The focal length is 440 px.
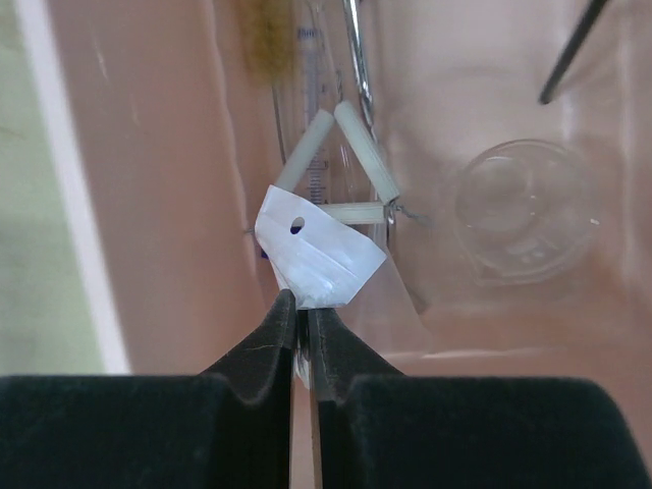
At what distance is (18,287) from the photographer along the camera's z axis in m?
0.332

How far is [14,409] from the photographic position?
1.26 inches

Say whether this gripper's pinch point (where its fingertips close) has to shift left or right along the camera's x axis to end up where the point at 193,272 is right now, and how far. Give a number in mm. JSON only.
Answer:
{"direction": "left", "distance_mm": 49}

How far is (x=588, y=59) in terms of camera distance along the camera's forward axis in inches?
8.52

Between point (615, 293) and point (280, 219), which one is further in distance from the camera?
point (615, 293)

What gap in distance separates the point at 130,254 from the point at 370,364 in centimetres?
10.5

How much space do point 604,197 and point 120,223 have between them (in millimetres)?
223

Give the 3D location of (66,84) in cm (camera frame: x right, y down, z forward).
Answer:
(-8.0, -5.0, 13.3)

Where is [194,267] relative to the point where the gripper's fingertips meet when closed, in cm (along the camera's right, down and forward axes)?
(-4.9, -0.8, 4.1)

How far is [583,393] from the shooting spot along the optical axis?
3.5 centimetres

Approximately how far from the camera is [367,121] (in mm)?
249

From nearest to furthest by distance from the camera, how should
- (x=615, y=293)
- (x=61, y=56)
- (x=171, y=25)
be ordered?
(x=61, y=56)
(x=171, y=25)
(x=615, y=293)

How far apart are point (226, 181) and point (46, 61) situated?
4.25 inches

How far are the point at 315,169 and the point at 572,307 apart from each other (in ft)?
0.527

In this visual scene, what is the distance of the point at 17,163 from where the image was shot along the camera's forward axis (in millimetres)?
310

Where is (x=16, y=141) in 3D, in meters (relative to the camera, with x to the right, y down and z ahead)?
(-0.222, -0.074, 0.307)

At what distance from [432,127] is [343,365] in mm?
193

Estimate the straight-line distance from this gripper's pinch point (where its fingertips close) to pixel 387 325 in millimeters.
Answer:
123

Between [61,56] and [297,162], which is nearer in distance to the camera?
[61,56]

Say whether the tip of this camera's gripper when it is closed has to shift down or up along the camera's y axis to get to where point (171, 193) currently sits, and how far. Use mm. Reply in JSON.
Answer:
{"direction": "up", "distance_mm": 39}

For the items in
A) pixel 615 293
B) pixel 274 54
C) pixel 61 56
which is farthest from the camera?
pixel 274 54

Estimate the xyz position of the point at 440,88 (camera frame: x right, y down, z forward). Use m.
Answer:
(0.061, -0.084, 0.242)

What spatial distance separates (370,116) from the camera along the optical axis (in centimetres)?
24.9

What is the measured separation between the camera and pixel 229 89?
247 millimetres

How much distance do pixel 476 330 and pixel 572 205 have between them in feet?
0.269

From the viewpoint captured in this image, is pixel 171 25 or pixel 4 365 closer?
pixel 171 25

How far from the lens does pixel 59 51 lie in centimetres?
13.2
